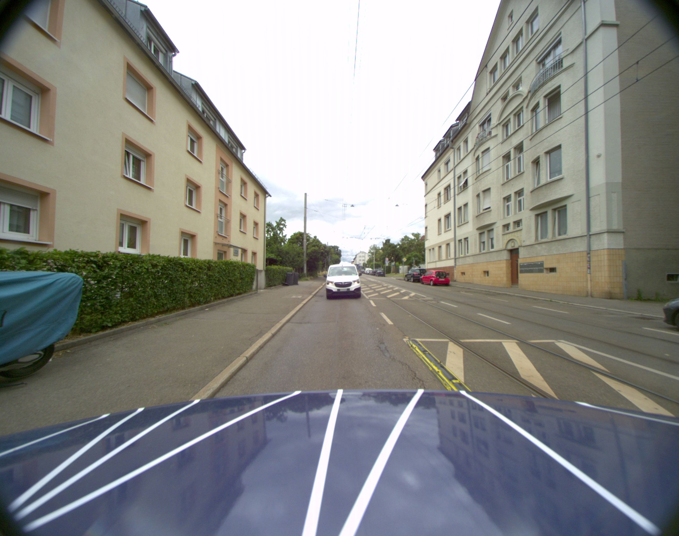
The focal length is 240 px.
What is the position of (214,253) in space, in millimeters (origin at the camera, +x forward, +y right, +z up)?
(13771, -7303, 968)

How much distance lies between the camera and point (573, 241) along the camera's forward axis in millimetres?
12346

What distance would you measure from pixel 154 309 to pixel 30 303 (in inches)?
135

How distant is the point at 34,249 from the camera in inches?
224

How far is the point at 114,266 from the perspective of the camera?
4914mm

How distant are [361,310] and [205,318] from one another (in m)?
5.05

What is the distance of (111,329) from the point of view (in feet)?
16.1

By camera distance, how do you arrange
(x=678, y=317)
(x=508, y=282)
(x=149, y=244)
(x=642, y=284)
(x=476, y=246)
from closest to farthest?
(x=678, y=317) < (x=149, y=244) < (x=642, y=284) < (x=508, y=282) < (x=476, y=246)

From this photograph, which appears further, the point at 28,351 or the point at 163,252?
the point at 163,252

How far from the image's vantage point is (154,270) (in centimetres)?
595

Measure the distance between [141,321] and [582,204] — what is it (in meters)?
18.5

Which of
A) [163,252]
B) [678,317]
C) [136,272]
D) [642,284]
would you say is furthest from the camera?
[642,284]

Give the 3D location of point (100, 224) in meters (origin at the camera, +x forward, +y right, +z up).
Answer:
(7.26, -7.30, 1.42)

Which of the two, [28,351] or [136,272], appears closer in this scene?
[28,351]

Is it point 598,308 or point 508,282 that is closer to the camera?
point 598,308

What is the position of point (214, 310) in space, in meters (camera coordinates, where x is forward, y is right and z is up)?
(8.43, -4.45, -1.40)

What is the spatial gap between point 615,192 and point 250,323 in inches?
642

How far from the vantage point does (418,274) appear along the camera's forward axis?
26.6 meters

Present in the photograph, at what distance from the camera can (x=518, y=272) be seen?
54.6 feet

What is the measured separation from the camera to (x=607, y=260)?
10751mm

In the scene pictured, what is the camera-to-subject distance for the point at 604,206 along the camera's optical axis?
35.7 feet

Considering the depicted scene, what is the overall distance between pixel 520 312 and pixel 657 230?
8.82 metres

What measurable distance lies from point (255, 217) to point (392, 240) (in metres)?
45.1
